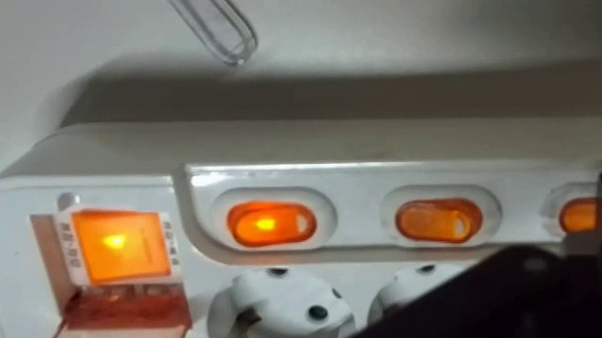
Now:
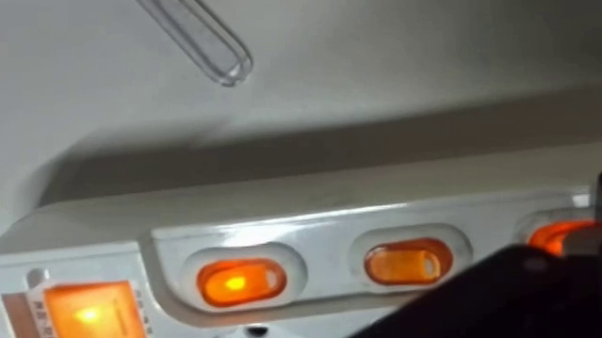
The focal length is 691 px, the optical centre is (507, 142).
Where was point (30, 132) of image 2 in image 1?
[28, 87]
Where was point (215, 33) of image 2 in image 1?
[221, 10]
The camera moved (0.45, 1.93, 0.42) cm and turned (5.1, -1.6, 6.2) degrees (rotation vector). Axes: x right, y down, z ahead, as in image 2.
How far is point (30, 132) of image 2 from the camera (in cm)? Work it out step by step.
In image 1: (28, 87)
Lens distortion: small
Corrected for the turn = (28, 87) rotated by (-5.1, 1.6, -6.2) degrees = (56, 199)
Parallax in y = 199 - 132 = 67 px
Pixels from centre = 199 - 142 = 57 px
Depth = (focal length · move down - pixels from centre · move ahead) / parallax = (691 · 1.93 - 57 · 0.42) / 67 = (1333.63 - 23.94) / 67 = 1309.69 / 67 = 19.5 cm
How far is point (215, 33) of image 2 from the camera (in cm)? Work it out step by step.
In image 1: (221, 10)
Lens distortion: small
Corrected for the turn = (221, 10) rotated by (-5.1, 1.6, -6.2) degrees = (237, 104)
Parallax in y = 104 - 33 = 71 px
Pixels from centre = 104 - 142 = -38 px
Depth = (focal length · move down - pixels from centre · move ahead) / parallax = (691 · 1.93 - (-38) · 0.42) / 71 = (1333.63 - (-15.96)) / 71 = 1349.59 / 71 = 19.0 cm
